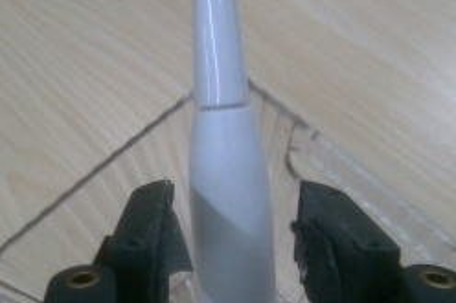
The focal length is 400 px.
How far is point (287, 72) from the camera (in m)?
0.270
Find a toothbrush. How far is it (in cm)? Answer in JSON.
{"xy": [228, 179], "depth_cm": 8.7}
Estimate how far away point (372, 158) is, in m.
0.232
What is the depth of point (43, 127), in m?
0.264
